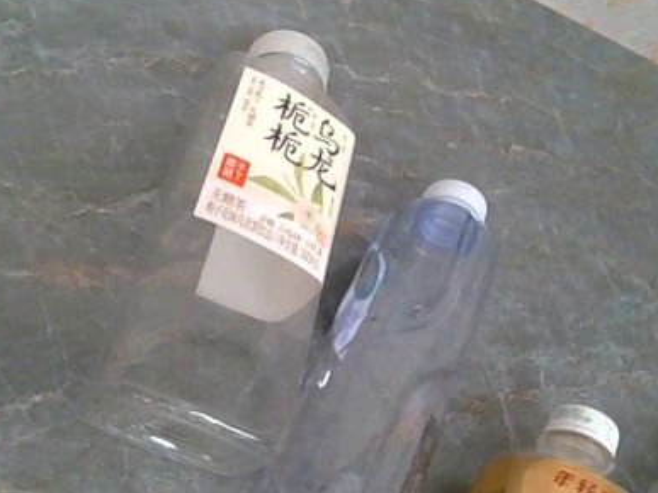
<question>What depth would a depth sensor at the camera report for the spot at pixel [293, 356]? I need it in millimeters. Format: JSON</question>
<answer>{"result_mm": 237}</answer>
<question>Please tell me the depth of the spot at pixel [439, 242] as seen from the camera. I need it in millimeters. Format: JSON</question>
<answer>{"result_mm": 289}</answer>
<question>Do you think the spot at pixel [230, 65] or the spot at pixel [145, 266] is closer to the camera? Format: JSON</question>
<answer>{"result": "spot at pixel [145, 266]"}</answer>
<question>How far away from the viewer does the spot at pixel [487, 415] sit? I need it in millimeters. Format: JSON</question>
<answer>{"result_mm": 331}</answer>
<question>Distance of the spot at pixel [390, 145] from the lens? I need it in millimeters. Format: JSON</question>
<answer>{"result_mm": 379}</answer>
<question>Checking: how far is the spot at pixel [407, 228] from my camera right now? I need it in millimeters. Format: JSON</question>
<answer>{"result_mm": 294}</answer>
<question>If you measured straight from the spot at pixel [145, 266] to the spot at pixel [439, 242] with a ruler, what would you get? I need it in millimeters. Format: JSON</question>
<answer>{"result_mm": 126}</answer>
